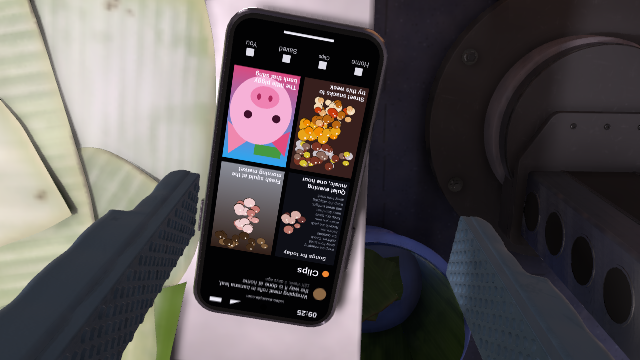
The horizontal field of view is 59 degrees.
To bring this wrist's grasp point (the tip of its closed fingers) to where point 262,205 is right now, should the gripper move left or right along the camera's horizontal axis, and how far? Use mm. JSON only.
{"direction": "left", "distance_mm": 29}

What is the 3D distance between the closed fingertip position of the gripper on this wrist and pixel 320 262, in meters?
0.072

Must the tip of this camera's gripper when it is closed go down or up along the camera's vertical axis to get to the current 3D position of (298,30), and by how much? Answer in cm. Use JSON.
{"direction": "up", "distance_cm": 8.1}

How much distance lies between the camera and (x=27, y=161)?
10.55 inches

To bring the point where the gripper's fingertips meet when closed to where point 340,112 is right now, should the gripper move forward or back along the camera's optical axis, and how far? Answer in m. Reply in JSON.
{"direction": "forward", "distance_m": 0.047}

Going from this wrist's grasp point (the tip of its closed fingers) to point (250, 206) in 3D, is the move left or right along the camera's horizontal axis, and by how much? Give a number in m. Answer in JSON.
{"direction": "left", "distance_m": 0.035}

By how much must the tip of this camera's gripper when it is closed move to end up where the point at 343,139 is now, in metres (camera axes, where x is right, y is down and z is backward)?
(0.009, -0.035, -0.051)

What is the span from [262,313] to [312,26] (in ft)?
0.461

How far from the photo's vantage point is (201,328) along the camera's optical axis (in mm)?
299

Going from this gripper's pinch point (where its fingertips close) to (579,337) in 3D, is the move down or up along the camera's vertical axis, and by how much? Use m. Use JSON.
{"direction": "down", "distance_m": 0.020}

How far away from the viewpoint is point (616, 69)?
83.0 centimetres

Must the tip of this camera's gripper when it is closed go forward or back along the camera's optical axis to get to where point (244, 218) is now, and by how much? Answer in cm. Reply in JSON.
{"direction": "forward", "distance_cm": 6.2}

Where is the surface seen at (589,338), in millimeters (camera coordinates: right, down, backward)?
(63, 37, -132)

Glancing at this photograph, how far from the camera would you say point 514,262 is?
17.0cm

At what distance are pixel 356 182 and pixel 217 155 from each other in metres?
0.065

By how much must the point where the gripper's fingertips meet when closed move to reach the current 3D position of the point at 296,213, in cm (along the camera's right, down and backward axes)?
(-1.3, 0.0, -6.1)

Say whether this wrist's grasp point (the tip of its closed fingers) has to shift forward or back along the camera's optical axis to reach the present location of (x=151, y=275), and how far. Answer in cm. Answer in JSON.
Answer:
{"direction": "back", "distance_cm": 5.7}

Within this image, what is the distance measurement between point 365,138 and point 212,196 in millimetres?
76

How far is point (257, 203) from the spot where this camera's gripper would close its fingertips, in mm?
68

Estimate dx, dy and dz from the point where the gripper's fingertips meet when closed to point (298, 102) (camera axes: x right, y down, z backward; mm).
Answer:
(-12, -51, -46)
